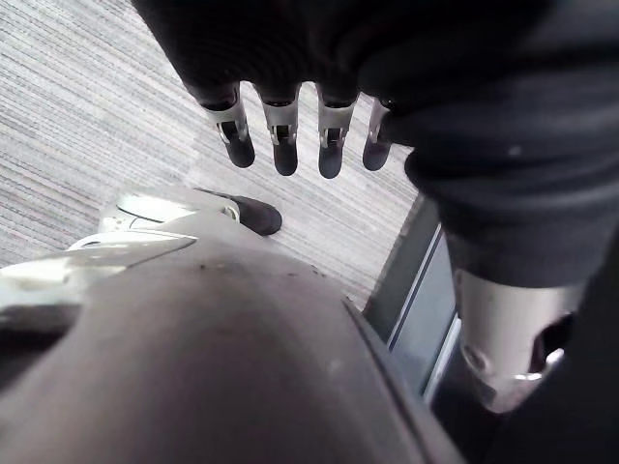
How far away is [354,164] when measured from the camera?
23.96 inches

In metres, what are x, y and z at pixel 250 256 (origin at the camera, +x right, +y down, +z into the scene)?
(-0.036, 0.009, 0.159)

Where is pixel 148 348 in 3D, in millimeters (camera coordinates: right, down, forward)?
(-40, 25, 70)

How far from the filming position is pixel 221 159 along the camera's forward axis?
536 millimetres

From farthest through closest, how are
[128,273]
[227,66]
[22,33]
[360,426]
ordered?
[22,33] > [128,273] > [227,66] > [360,426]

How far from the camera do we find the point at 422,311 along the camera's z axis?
0.569m

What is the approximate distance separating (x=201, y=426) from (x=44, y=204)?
58.9cm

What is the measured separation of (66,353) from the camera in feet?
0.220

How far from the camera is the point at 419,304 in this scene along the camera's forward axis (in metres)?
0.567

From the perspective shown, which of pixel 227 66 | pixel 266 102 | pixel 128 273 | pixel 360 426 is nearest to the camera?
pixel 360 426

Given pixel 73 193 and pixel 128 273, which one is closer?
pixel 128 273

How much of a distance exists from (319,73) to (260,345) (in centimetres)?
7.9

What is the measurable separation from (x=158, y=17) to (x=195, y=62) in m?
0.016

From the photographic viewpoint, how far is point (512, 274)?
0.220 feet

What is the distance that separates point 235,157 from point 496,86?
14.9cm

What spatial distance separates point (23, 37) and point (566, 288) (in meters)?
0.720

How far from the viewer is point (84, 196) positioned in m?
0.478

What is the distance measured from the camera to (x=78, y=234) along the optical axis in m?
0.478

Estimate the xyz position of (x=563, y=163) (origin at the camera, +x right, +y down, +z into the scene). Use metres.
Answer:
(0.042, -0.013, 0.051)

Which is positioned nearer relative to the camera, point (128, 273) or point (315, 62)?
point (315, 62)

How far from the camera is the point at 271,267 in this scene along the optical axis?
0.461 ft

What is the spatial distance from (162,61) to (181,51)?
1.779ft

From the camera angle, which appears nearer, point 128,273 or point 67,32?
point 128,273
